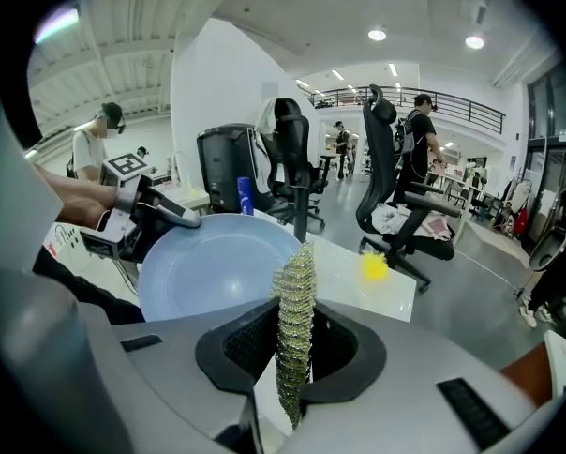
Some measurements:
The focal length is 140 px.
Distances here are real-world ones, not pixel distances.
(1) how far away is the spot at pixel (406, 261) from the spot at pixel (349, 103)
Solution: 6.35 m
(2) Which has the lower depth value, the spot at pixel (236, 113) or the spot at pixel (349, 103)?
Solution: the spot at pixel (236, 113)
(3) Length of the straight line joining the spot at pixel (261, 254) and the spot at pixel (367, 205)?
Solution: 0.65 m
(4) Depth of the spot at pixel (261, 254) from the viewer?
Solution: 0.26 m
(5) Seen from the camera, which is farther off, the spot at pixel (367, 205) or the spot at pixel (340, 202)?
Solution: the spot at pixel (340, 202)
(6) Give me the range from the camera to the spot at pixel (406, 261).
Solution: 0.74 m
(7) Has the spot at pixel (283, 181) got more than 0.9 m of space between it and the camera? (yes/no)
Solution: yes
